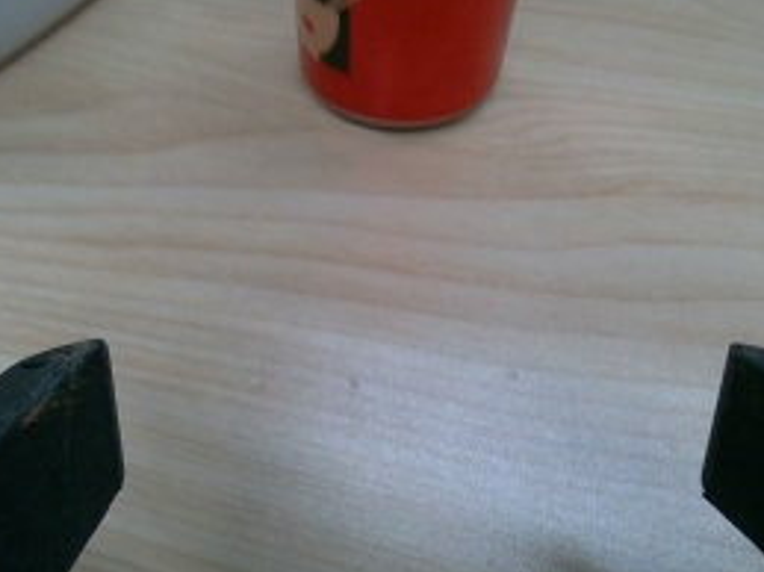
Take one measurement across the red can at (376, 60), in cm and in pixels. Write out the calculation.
Real span ≈ 5.0 cm
Edge pixels: (302, 60), (499, 60)
Span in the image = 499 − 302 = 197 px
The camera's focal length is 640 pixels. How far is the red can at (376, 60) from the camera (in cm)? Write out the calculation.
Depth = focal length × real span ÷ span in the image = 640 × 5.0 ÷ 197 = 16.2 cm
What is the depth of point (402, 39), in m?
0.148
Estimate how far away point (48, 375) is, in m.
0.074
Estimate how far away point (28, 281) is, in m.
0.145
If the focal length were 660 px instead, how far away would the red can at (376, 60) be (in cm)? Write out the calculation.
Depth = focal length × real span ÷ span in the image = 660 × 5.0 ÷ 197 = 16.8 cm
